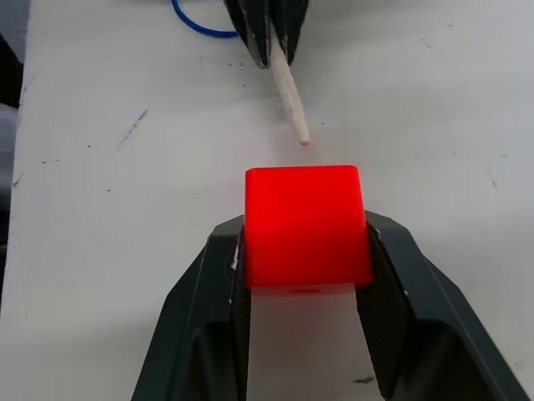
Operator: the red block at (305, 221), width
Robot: 28 millimeters.
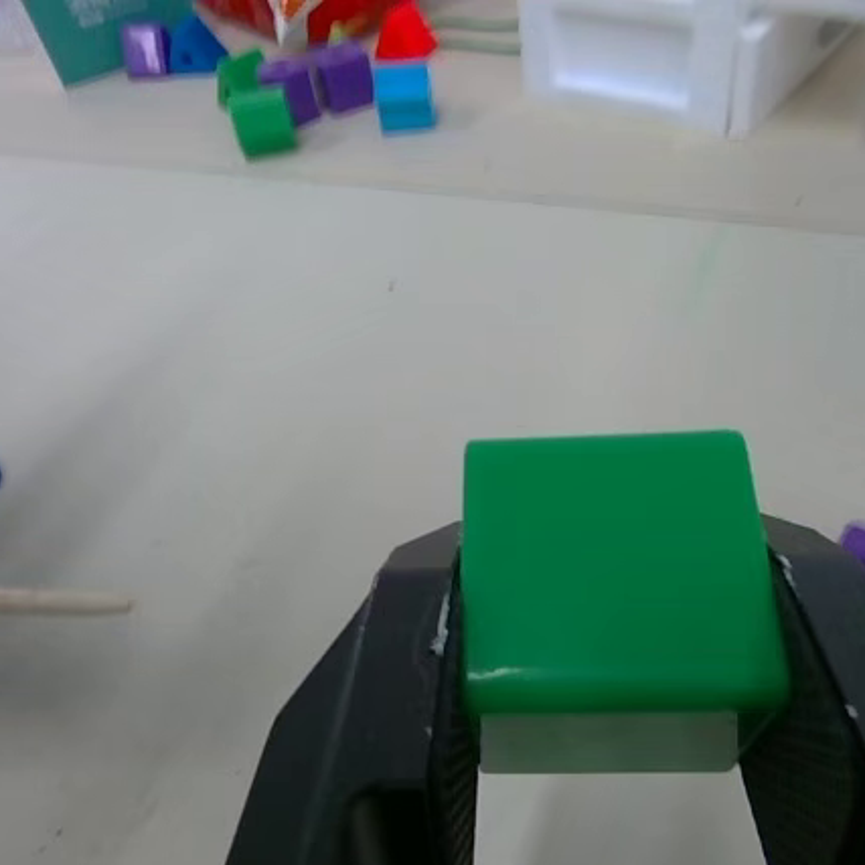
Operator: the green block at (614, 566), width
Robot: 28 millimeters.
